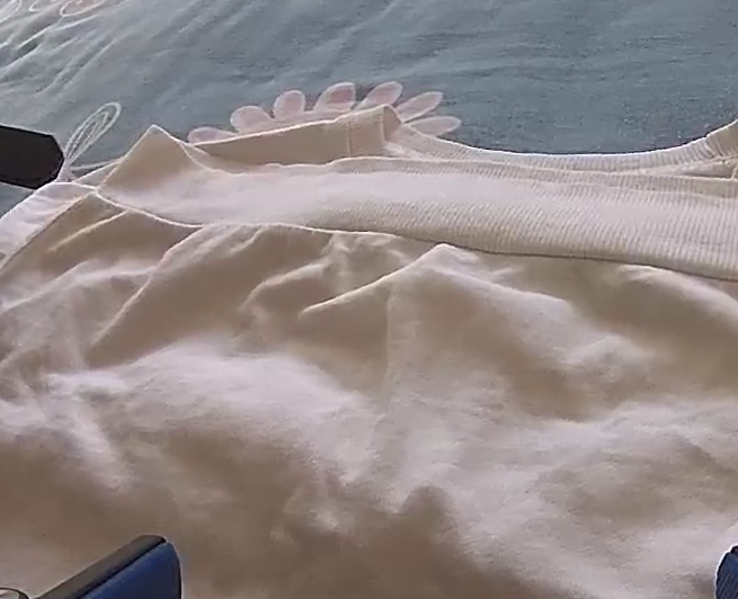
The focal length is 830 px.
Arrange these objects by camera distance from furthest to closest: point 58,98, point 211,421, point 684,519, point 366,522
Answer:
point 58,98 → point 211,421 → point 366,522 → point 684,519

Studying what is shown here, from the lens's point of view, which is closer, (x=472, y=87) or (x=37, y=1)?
(x=472, y=87)

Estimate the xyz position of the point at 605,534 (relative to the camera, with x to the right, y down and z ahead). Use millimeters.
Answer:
(52, 52, 177)

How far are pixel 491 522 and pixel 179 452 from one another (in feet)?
0.32

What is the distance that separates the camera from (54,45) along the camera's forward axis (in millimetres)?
603

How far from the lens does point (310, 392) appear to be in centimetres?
23.8

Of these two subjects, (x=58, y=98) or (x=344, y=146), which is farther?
(x=58, y=98)

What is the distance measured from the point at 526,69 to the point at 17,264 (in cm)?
24.1

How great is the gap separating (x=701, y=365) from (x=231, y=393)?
133 mm

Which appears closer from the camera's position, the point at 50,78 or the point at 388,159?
the point at 388,159

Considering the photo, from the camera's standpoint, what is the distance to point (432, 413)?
0.22 meters

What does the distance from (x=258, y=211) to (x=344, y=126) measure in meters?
0.06

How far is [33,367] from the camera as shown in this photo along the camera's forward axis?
0.29m

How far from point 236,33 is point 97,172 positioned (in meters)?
0.15

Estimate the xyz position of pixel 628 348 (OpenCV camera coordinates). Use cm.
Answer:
(6.8, 1.3, 21.4)

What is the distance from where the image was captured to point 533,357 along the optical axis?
0.720 ft

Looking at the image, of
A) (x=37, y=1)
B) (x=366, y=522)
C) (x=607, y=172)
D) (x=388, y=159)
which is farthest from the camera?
(x=37, y=1)

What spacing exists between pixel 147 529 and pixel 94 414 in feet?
0.17

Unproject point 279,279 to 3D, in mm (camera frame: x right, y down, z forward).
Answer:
(-29, -7, 277)

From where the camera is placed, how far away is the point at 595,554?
6.85 inches

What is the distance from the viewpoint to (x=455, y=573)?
183 millimetres

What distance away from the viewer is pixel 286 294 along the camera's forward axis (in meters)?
0.27

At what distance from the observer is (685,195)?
0.26 meters
